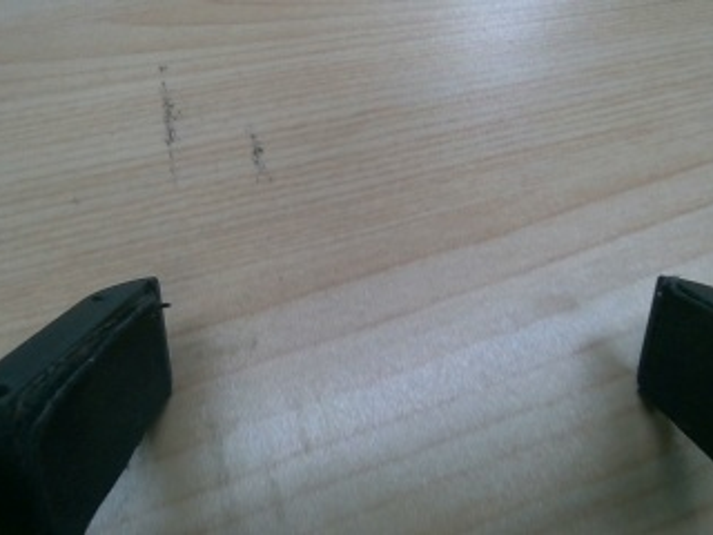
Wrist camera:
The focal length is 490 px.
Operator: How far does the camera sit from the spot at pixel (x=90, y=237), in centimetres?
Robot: 11.2 cm or so.
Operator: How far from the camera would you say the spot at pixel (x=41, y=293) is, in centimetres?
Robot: That's 10.6 cm.
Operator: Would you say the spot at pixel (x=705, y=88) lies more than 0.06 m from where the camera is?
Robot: Yes
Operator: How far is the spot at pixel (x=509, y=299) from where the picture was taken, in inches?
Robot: 4.1 in or so.
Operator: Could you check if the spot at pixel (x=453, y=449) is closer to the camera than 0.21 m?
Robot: Yes
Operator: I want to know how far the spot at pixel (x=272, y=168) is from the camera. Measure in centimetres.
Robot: The camera is 12.0 cm from the spot at pixel (x=272, y=168).
